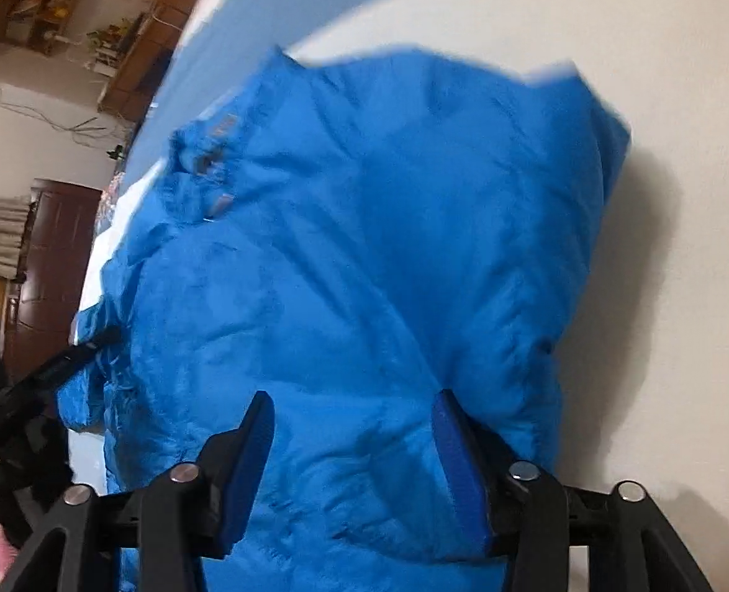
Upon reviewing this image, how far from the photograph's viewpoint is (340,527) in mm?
128

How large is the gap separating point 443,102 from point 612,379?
0.393 feet

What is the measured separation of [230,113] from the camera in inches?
10.67

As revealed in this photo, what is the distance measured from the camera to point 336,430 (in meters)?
0.14

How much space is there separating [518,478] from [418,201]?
0.306 feet

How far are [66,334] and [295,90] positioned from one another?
7.913ft

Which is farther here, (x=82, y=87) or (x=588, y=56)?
(x=82, y=87)

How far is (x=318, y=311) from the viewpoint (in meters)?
0.16

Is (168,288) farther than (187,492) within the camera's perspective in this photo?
Yes

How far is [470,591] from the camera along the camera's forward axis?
0.311 ft

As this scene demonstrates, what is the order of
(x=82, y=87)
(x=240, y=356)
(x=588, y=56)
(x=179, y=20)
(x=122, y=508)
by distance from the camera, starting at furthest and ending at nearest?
(x=82, y=87) > (x=179, y=20) > (x=240, y=356) > (x=588, y=56) > (x=122, y=508)

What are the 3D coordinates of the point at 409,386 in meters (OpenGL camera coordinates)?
(0.016, -0.032, -0.130)

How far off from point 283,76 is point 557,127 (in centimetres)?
20.2

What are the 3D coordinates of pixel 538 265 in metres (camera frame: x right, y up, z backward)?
(0.047, 0.008, -0.096)

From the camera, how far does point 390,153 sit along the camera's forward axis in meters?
0.14

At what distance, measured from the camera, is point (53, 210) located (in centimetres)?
173.8

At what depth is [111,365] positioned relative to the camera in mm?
313

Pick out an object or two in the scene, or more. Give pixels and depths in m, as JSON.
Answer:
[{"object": "dark door", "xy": [54, 263], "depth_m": 1.750}]
